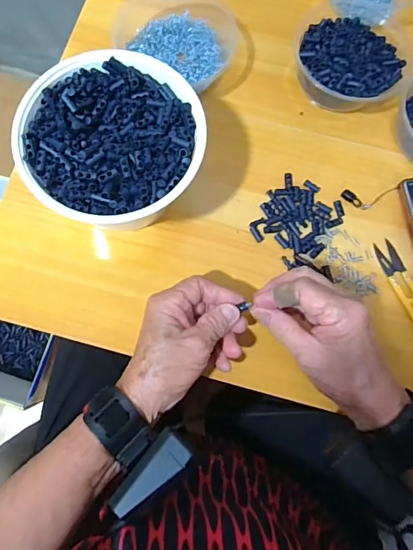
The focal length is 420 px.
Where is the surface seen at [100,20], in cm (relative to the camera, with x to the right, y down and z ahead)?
(-14.1, -34.1, 49.6)

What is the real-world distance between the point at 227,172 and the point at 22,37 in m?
0.77

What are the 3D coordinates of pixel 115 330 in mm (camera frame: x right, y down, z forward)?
(-94, 49, 432)

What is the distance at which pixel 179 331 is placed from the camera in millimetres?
369

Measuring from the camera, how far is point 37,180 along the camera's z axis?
0.34m

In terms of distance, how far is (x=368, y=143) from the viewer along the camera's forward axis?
50.1 cm

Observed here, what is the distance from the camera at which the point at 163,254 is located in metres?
0.46

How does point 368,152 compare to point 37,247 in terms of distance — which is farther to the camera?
point 368,152

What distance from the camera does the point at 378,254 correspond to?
476mm

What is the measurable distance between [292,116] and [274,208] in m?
0.13

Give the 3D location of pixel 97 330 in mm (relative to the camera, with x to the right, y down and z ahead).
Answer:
(-113, 49, 432)

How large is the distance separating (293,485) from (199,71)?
1.565ft

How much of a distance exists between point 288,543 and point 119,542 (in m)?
0.13

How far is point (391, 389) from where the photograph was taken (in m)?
0.36

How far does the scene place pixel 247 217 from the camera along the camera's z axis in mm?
465

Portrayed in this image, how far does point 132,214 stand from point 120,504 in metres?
0.22

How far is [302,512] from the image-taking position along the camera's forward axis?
0.45 m

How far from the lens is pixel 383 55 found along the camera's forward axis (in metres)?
0.47

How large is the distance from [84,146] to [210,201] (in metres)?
0.16
